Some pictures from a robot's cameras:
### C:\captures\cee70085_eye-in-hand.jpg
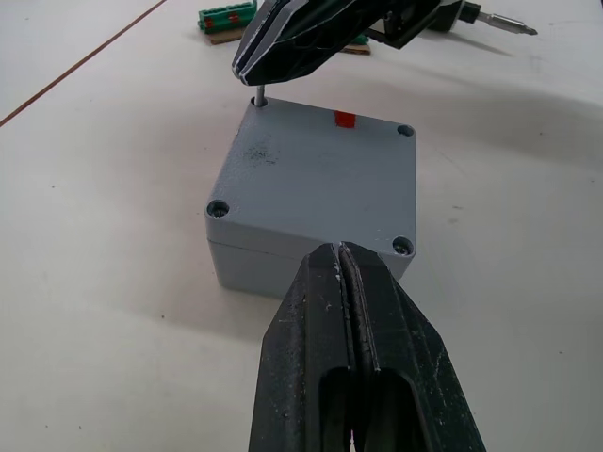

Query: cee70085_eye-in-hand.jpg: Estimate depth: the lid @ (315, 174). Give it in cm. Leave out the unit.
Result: 14.5
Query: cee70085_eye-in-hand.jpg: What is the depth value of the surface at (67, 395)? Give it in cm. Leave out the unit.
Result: 14.0
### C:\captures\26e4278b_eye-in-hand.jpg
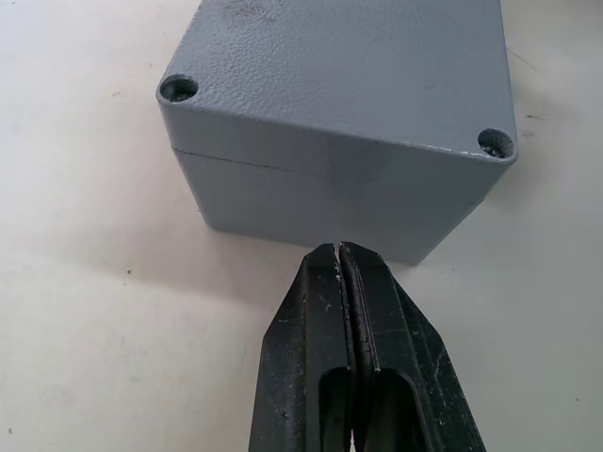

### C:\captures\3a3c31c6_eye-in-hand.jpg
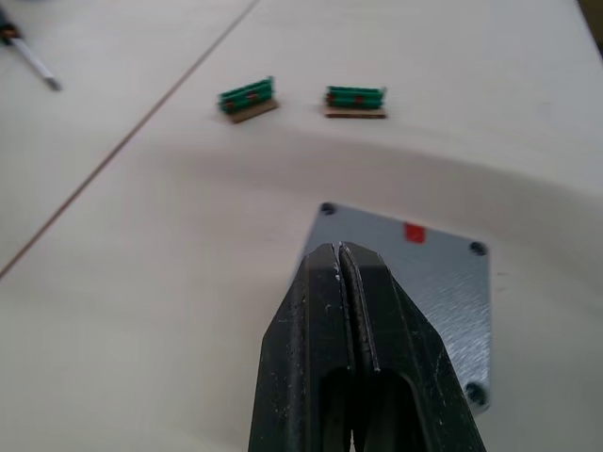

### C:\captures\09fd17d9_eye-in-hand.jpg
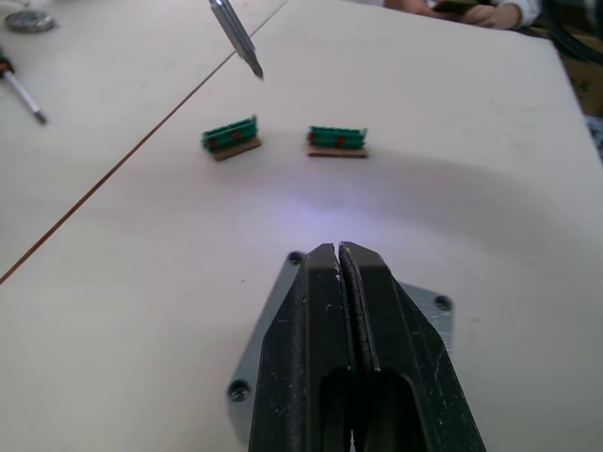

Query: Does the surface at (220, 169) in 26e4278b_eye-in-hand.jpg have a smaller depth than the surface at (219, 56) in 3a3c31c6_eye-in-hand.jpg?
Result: yes
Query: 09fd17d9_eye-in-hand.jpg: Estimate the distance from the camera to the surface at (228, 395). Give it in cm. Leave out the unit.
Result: 12.9
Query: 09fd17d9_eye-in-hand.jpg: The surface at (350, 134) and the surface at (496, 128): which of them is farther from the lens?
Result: surface at (496, 128)
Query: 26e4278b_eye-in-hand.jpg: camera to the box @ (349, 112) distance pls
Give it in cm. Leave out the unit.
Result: 7.7
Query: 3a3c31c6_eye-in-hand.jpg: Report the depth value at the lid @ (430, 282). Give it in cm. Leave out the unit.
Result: 14.2
